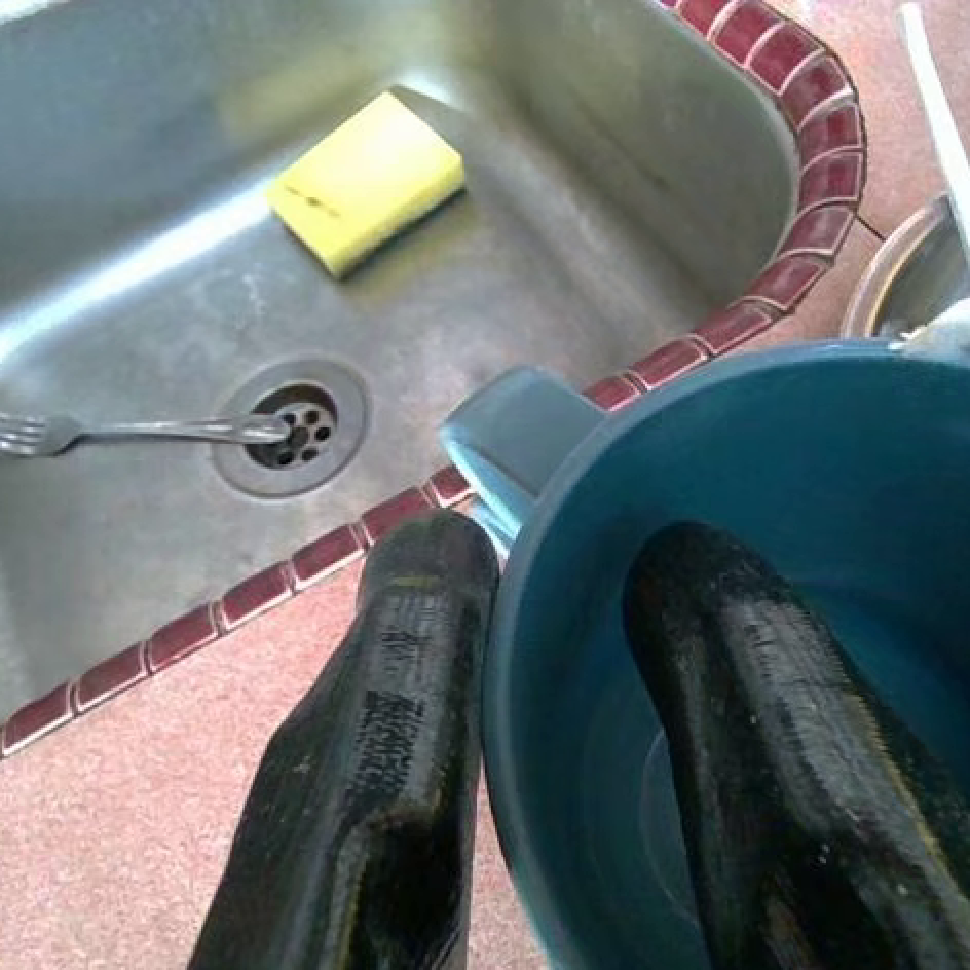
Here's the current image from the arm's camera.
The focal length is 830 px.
Q1. the yellow sponge how wide
Use a full sentence.
A1. The breadth of the yellow sponge is about 92 millimetres.

Q2. How far are the yellow sponge located at column 381, row 169 and the fork located at column 7, row 432 from each other? Use a full sentence.
A2. The 3D distance between the yellow sponge located at column 381, row 169 and the fork located at column 7, row 432 comes to 243 millimetres.

